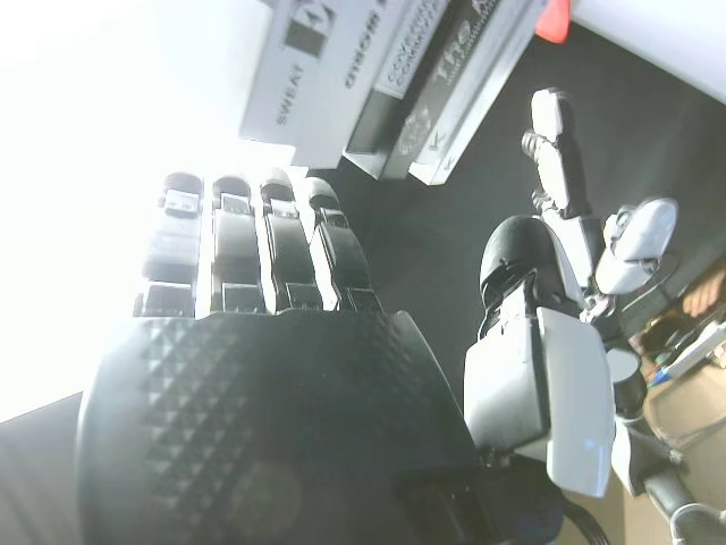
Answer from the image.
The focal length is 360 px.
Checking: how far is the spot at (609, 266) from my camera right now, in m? 0.312 meters
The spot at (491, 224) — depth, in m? 0.882 meters
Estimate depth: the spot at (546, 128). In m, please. 0.307 meters
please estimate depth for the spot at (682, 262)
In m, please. 0.820 meters
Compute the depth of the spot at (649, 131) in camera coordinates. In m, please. 0.712 meters
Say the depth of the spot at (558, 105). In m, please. 0.284 meters
